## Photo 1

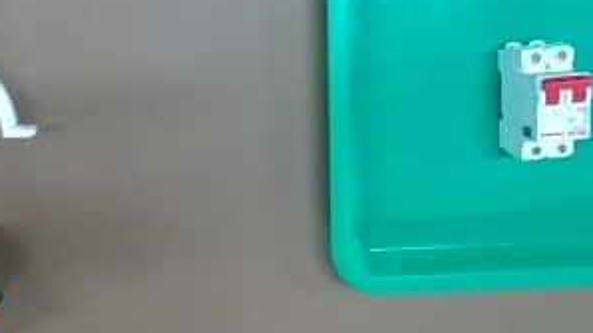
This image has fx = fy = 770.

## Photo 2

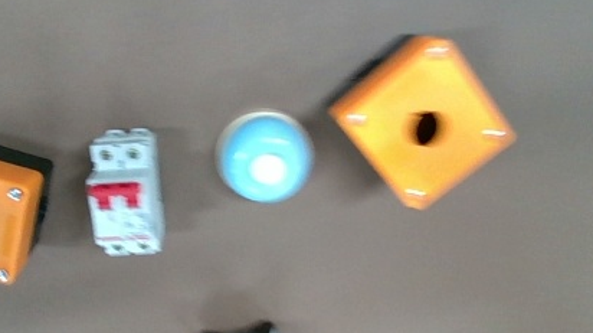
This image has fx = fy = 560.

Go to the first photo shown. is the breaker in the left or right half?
right
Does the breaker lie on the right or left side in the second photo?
left
